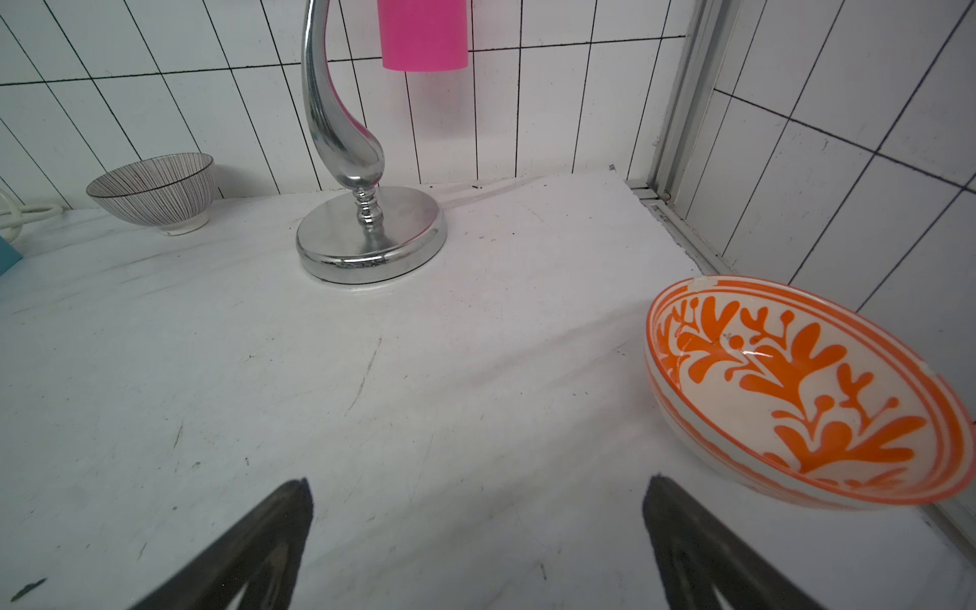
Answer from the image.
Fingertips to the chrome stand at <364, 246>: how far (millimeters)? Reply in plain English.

The distance from the fingertips to the chrome stand at <364, 246> is 258 mm.

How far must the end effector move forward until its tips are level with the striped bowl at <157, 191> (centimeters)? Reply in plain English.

The gripper's remaining advance to be level with the striped bowl at <157, 191> is 27.8 cm.

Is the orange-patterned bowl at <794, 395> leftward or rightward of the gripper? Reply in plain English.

The lateral correction needed for the orange-patterned bowl at <794, 395> is to the right.

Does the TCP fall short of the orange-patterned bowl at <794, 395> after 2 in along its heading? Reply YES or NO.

YES

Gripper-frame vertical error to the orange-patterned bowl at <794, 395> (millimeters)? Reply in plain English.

In the gripper's frame, the vertical correction needed to align with the orange-patterned bowl at <794, 395> is 38 mm down.

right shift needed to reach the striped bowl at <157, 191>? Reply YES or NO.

NO

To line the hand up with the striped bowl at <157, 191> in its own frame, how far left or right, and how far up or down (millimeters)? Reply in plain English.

To line the gripper up with the striped bowl at <157, 191> in its own frame, it should move 312 mm left and 30 mm up.

